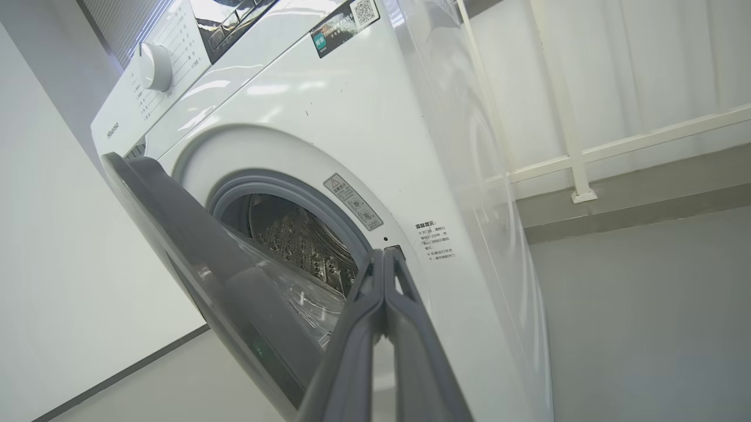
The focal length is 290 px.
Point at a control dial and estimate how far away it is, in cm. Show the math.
Pixel: (153, 65)
Opposite edges: (154, 44), (157, 90)
Span in the image = sqrt((157 - 154)^2 + (90 - 44)^2) = 46 px
Real span: about 5.1 cm
Distance from the camera = focal length * real span / span in the image = 290 * 5.1 / 46 = 32.2 cm
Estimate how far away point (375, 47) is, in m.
0.232
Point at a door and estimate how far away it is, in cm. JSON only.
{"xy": [193, 235], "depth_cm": 17.6}
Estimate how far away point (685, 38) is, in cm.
65.9
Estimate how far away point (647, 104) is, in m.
0.751
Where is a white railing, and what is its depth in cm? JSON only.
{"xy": [587, 153], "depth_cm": 82.1}
